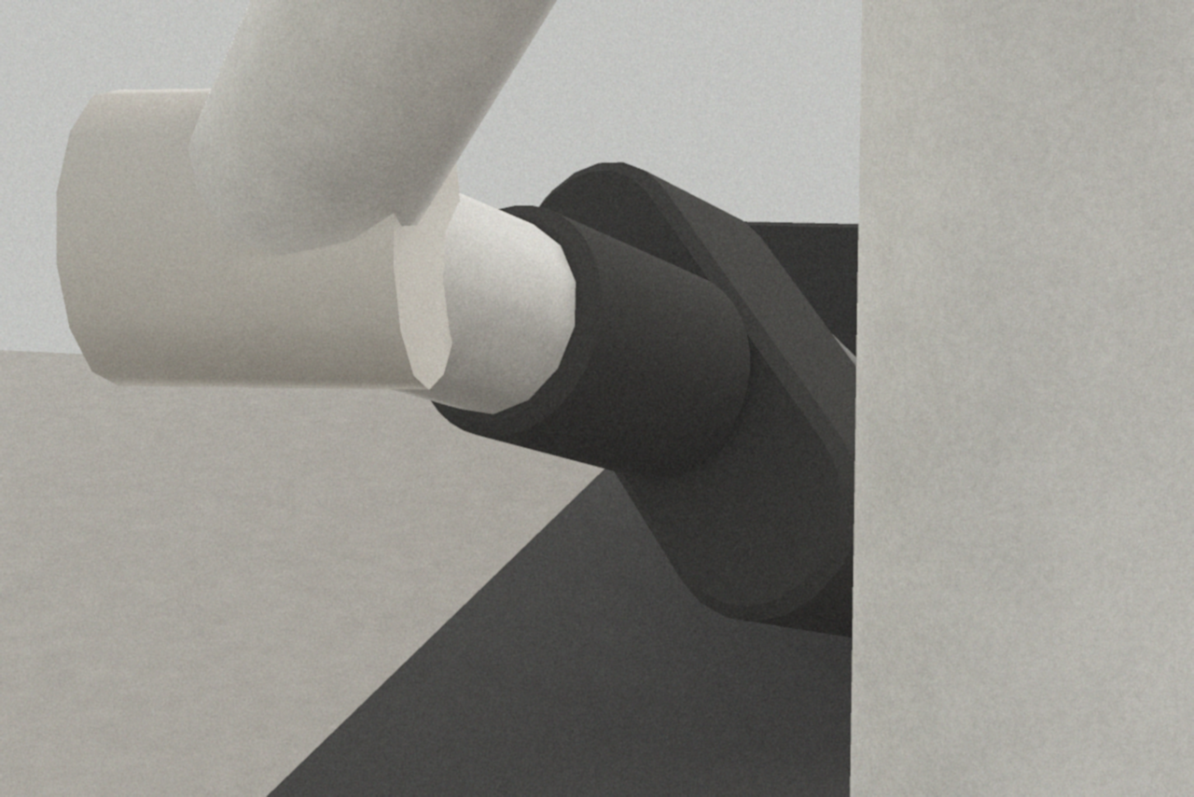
Does the spot at pixel 253,411 sit beyond the 40ft mark from the camera? Return JSON.
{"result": false}

Does the spot at pixel 321,550 sit beyond the 6ft mark from the camera? Return JSON.
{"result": true}

Does the spot at pixel 34,512 sit beyond the 5.6ft mark from the camera? Return JSON.
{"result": true}

Does the spot at pixel 624,628 sit beyond the 6.9ft mark from the camera? Return JSON.
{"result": false}

Does the spot at pixel 845,628 sit beyond the 2ft mark from the camera? Return JSON.
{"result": false}

